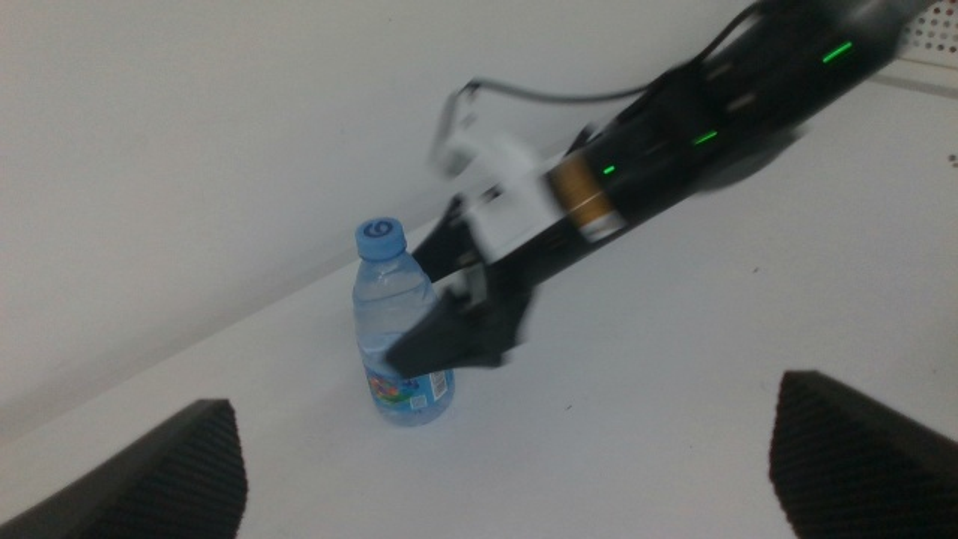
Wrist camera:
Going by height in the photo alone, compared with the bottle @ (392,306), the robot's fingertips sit lower.
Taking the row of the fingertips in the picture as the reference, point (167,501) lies below it.
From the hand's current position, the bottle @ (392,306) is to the left.
